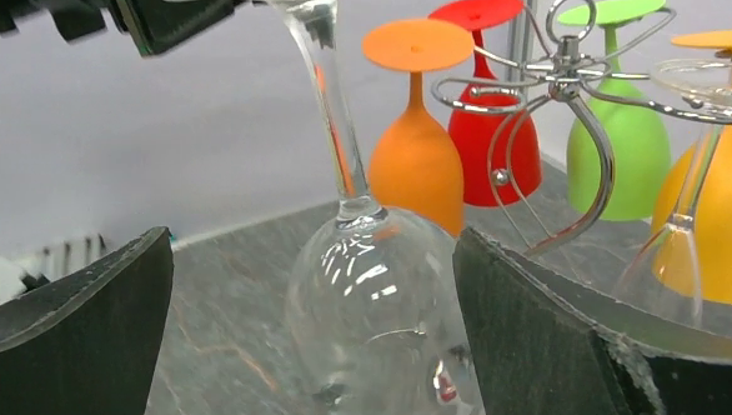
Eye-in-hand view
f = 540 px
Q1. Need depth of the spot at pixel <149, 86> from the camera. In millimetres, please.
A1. 709 millimetres

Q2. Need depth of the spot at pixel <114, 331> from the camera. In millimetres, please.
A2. 102 millimetres

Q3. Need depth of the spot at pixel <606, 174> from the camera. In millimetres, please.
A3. 384 millimetres

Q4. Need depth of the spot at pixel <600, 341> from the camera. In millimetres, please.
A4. 78 millimetres

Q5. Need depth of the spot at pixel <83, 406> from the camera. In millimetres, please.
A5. 89 millimetres

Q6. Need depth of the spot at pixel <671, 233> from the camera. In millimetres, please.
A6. 320 millimetres

